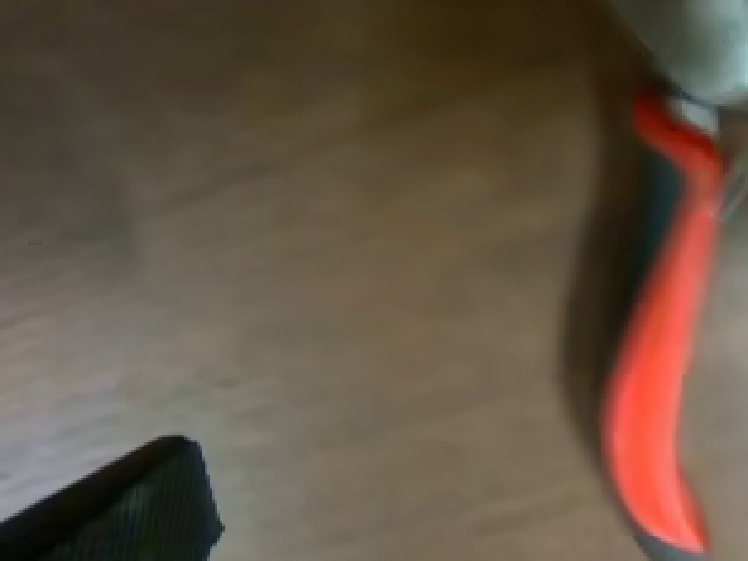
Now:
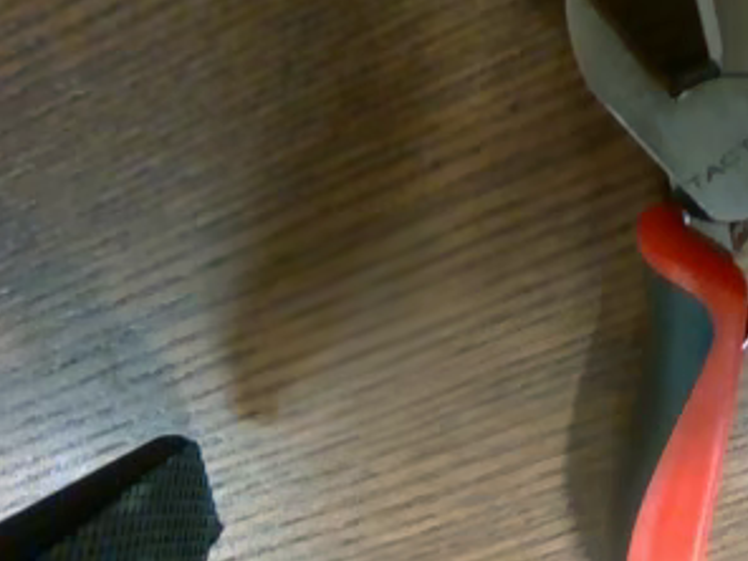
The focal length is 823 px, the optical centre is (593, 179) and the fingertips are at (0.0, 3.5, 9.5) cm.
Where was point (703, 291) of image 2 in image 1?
[688, 170]
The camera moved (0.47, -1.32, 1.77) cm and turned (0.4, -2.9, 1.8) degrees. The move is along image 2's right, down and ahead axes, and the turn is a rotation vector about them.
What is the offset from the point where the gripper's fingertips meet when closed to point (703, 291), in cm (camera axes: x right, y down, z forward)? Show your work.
In image 1: (688, 170)
Lens distortion: small
Without the rotation = (688, 170) rotated by (-0.4, 2.9, -1.8) degrees = (730, 172)
Parallax in y = 172 - 291 = -119 px
Pixels from centre = 172 - 179 = -7 px
Depth = (focal length · move down - pixels from centre · move ahead) / parallax = (823 · (-1.32) - (-7) · 1.77) / (-119) = (-1086.36 - (-12.39)) / (-119) = -1073.97 / (-119) = 9.0 cm
Right of the camera = (x - centre x) · depth / focal length = (703 - 593) · 9.0 / 823 = 1.2 cm
Down from the camera = (y - centre y) · depth / focal length = (291 - 179) · 9.0 / 823 = 1.2 cm
From the fingertips = (right, down, depth) - fingertips = (1.2, 1.2, 9.0) - (0.0, 3.5, 9.5) = (1.2, -2.3, -0.5) cm
Is that point where the fingertips would close? no
